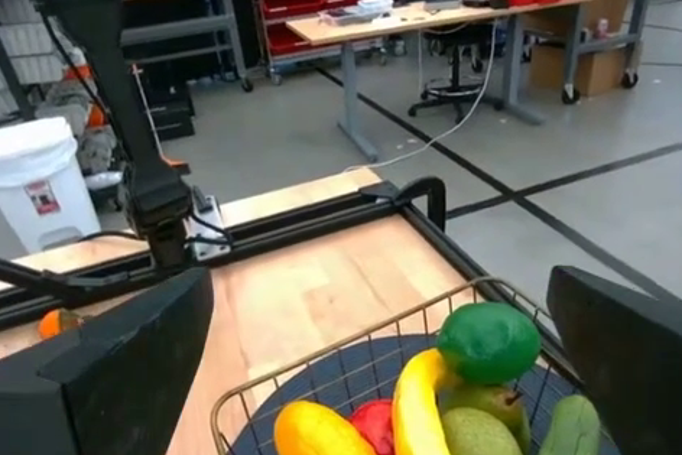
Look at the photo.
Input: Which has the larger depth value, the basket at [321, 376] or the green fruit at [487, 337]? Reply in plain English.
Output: Looks like the basket.
